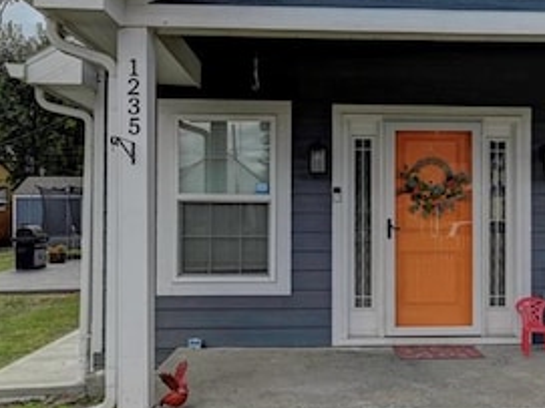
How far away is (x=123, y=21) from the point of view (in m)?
3.63

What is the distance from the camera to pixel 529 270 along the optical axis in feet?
16.2

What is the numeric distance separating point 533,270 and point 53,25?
3.83m

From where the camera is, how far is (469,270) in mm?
5060

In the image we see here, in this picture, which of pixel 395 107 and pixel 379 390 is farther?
pixel 395 107

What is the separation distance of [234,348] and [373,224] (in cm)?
146

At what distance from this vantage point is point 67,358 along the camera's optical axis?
613cm

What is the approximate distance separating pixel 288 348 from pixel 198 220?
124 centimetres

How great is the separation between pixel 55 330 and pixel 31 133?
19.8 m

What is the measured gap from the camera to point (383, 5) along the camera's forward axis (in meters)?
3.55

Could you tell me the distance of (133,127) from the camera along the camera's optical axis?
11.8 ft

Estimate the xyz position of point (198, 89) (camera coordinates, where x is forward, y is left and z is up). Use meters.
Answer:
(5.20, 0.55, 0.90)

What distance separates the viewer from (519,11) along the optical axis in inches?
136

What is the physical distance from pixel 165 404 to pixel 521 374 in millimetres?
2273

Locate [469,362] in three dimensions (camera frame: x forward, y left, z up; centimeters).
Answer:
(444, -142, -115)

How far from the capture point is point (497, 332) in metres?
5.01

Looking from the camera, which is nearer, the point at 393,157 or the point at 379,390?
the point at 379,390

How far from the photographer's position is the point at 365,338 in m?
5.09

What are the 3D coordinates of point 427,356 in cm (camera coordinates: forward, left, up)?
(466, -116, -114)

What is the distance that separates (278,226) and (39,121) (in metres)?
23.3

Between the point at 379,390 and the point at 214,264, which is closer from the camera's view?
the point at 379,390
